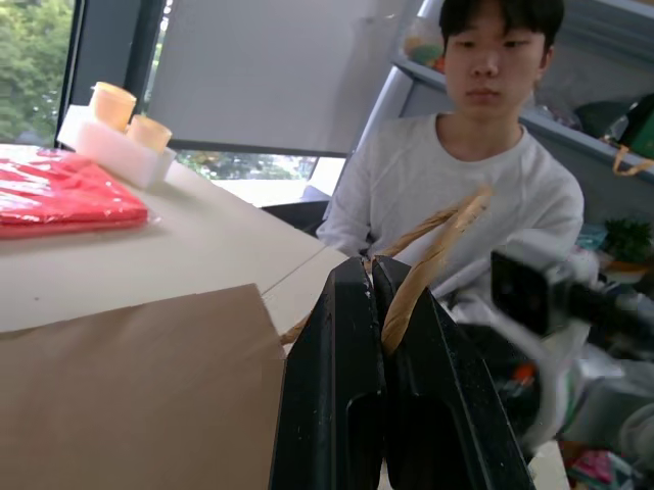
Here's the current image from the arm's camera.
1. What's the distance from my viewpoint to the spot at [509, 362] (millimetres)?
Around 196 mm.
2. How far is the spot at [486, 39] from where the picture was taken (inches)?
Around 24.3 in.
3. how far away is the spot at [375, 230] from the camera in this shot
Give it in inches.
Around 36.7 in.
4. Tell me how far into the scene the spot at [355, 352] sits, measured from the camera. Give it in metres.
Around 0.061 m.
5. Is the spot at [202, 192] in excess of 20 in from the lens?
Yes.
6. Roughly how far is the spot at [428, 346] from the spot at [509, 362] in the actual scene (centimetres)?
Around 15.8 cm.
